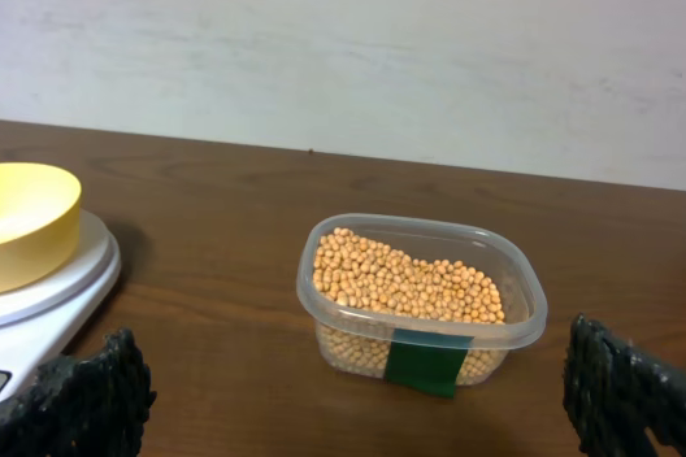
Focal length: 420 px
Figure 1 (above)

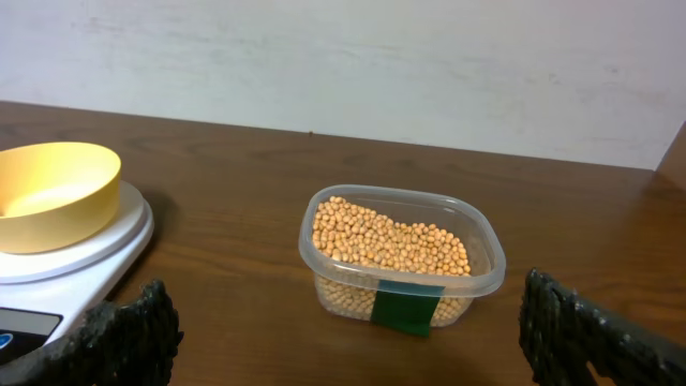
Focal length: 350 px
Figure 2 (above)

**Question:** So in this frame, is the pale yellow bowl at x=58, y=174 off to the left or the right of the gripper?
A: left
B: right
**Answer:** A: left

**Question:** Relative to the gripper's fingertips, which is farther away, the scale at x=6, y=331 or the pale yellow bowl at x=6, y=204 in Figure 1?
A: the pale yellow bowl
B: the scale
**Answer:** A: the pale yellow bowl

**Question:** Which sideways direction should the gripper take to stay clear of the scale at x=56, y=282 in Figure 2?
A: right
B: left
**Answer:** A: right

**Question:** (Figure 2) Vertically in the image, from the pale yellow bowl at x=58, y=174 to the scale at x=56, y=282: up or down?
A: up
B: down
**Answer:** B: down

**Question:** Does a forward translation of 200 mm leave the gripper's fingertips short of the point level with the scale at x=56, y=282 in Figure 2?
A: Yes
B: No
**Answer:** B: No

